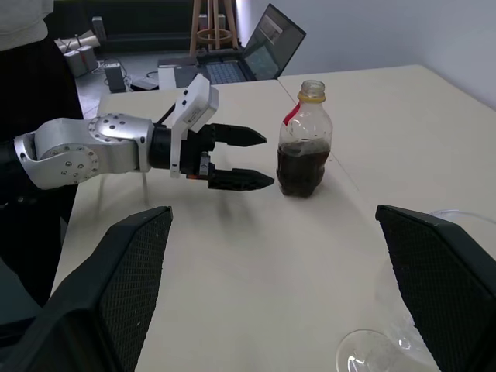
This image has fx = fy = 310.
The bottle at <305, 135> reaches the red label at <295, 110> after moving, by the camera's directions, 1.1 cm to the left, 3.1 cm up and 0.3 cm forward.
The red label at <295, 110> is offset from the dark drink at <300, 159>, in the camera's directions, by 0.8 cm to the left, 5.8 cm up and 1.4 cm back.
